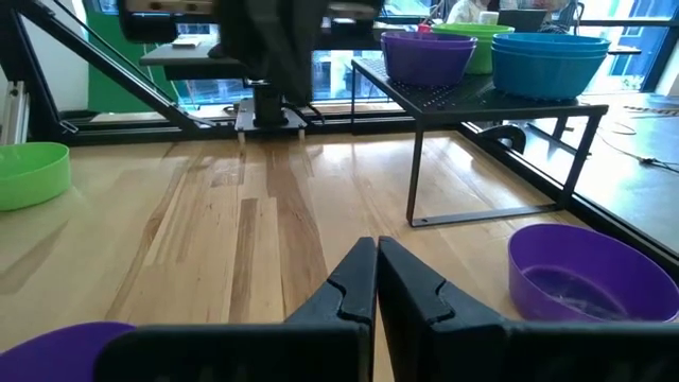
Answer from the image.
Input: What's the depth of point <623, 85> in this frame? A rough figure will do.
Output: 388 cm
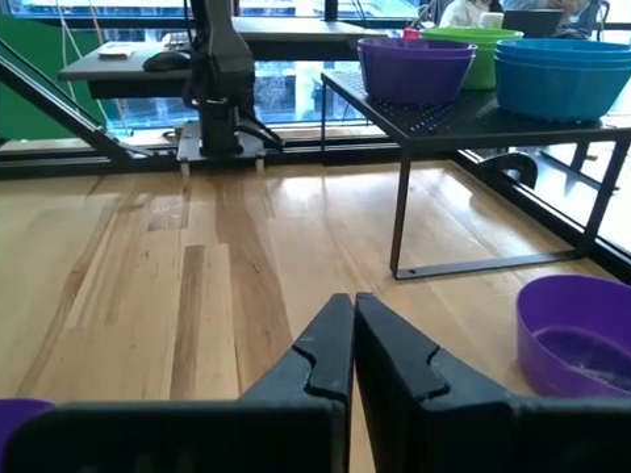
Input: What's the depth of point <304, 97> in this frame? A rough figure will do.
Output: 307 cm
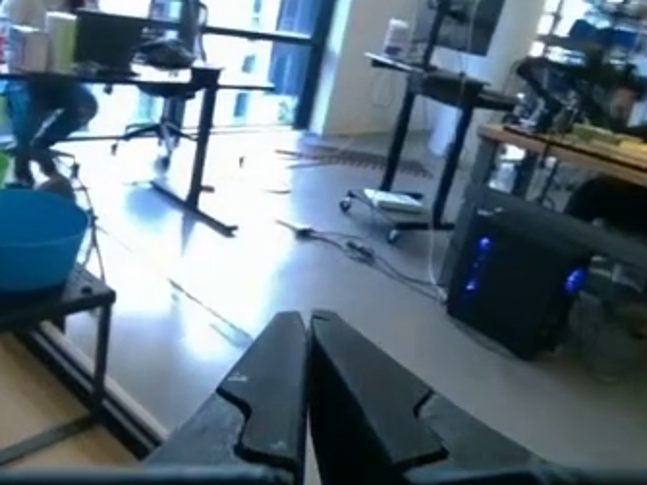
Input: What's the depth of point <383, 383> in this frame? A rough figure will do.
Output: 8 cm
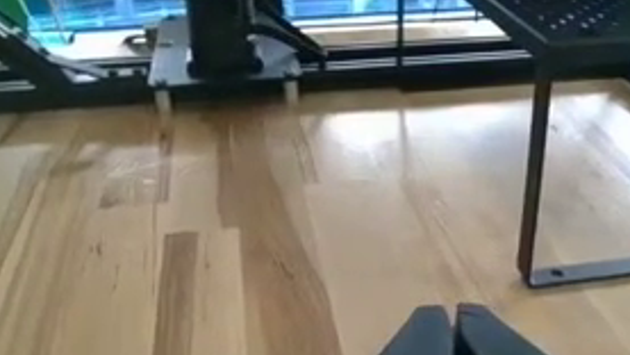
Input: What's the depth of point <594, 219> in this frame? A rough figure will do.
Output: 45 cm
